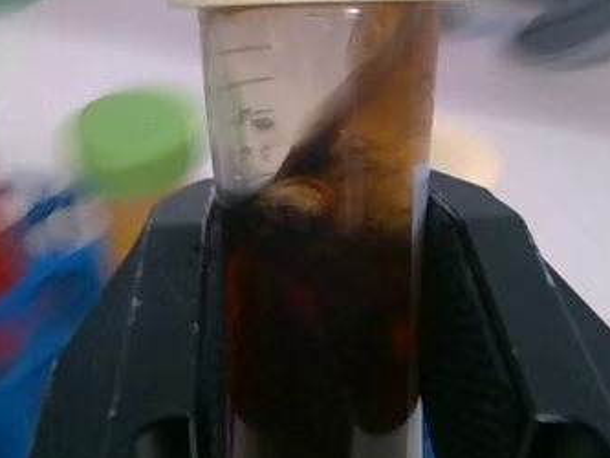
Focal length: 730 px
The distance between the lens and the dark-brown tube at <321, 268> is 0.08 metres.
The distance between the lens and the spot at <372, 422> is 0.08 metres.
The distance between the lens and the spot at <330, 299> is 0.08 metres.
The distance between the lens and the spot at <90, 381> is 0.06 metres.
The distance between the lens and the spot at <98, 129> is 0.18 metres.
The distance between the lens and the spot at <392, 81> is 0.07 metres.
